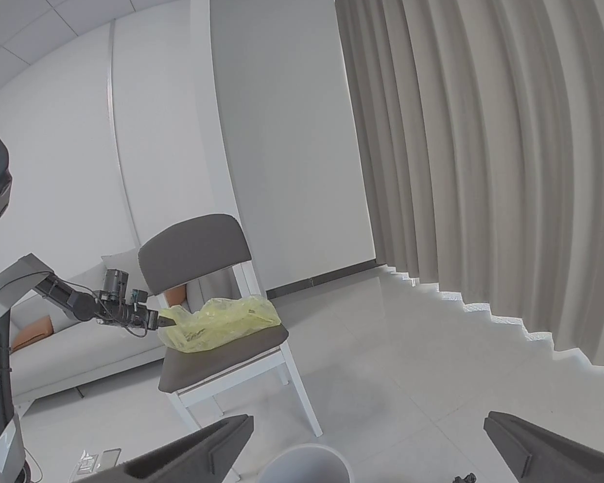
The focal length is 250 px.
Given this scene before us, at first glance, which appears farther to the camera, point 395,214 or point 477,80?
point 395,214

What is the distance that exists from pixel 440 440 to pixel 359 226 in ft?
6.671

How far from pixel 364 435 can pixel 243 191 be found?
77.42 inches

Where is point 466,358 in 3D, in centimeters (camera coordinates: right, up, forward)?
(70.6, -49.8, 85.4)

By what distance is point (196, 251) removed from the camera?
93.3 centimetres

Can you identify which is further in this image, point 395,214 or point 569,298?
point 395,214

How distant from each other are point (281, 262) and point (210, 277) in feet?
2.904

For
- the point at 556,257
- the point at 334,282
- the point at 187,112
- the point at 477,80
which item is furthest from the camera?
the point at 334,282

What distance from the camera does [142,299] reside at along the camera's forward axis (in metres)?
0.607

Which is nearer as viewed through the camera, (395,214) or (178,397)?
(178,397)

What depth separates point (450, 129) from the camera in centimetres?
124.4

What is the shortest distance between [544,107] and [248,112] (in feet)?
6.746

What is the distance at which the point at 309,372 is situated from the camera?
1.118 m

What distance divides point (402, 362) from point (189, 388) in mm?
878

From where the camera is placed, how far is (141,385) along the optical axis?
1390mm

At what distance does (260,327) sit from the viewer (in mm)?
705

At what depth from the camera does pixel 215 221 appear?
959mm

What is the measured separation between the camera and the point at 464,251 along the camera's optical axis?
1.215 m

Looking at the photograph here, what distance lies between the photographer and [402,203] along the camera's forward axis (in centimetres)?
180.4

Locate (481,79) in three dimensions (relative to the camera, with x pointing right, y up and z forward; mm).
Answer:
(742, 786, 875)

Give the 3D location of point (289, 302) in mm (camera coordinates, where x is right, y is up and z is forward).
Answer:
(-117, -509, 2121)

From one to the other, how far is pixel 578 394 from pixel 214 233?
1490mm

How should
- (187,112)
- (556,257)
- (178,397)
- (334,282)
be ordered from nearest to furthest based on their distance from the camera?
(178,397)
(556,257)
(187,112)
(334,282)
